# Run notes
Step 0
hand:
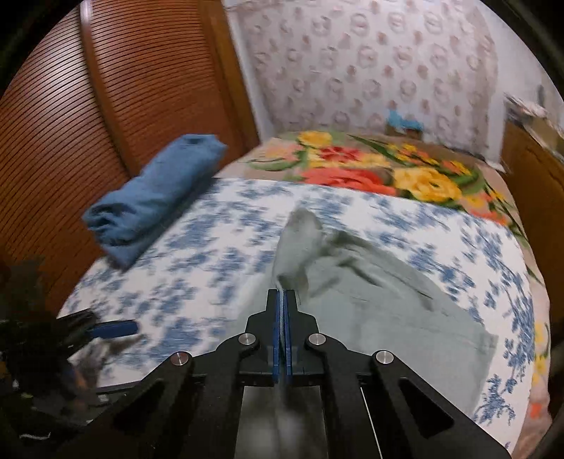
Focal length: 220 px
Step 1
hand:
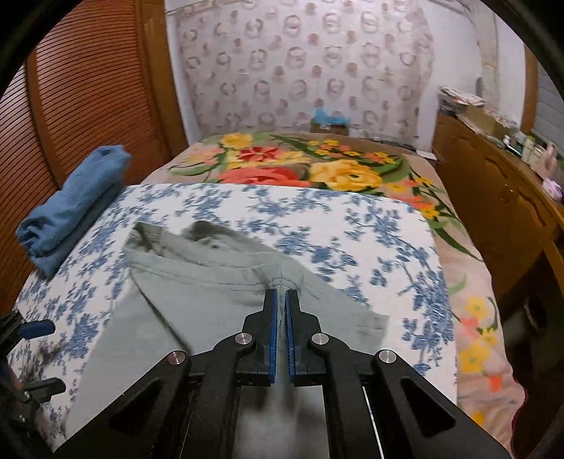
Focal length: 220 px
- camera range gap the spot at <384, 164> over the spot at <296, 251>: 720 mm
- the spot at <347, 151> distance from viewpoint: 1066 mm
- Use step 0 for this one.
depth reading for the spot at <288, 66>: 1529 mm
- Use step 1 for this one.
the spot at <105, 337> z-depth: 141 mm
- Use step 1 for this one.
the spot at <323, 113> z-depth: 1666 mm
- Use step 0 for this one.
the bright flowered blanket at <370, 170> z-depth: 884 mm
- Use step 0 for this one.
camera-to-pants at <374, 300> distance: 180 mm
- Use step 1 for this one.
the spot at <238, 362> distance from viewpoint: 72 mm
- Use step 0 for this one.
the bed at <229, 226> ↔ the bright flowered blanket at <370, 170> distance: 791 mm
